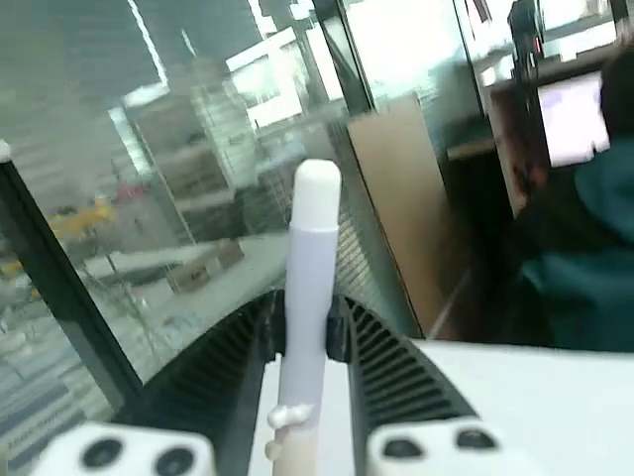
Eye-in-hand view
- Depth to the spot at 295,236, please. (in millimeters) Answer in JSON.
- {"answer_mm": 128}
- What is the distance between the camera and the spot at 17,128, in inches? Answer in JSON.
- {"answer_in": 23}
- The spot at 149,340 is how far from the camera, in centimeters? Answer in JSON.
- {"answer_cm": 70}
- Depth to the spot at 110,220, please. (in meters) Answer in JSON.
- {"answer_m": 0.68}
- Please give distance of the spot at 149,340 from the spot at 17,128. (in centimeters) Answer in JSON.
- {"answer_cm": 35}
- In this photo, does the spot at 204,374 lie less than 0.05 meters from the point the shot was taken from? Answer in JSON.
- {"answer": false}
